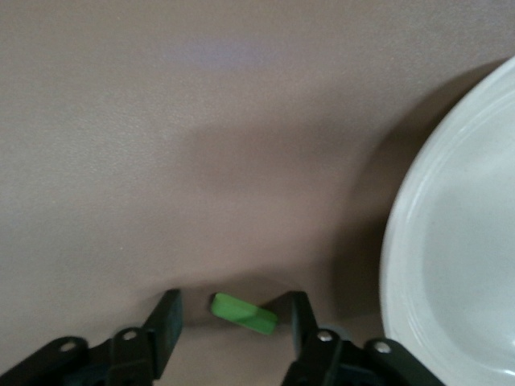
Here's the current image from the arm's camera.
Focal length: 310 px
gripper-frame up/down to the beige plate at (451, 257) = 0.03 meters up
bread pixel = no bread in view
